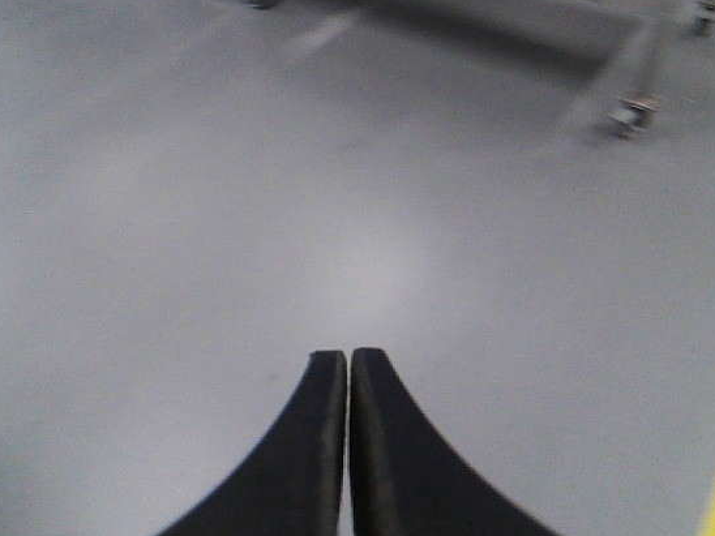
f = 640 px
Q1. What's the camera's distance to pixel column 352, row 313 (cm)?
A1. 139.2

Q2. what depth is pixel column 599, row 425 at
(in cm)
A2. 121.0

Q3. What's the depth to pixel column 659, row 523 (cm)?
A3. 109.1

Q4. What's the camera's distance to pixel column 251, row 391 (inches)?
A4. 49.7

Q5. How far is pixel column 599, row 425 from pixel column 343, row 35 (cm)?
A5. 162.5

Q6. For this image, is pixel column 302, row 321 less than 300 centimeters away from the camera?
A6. yes

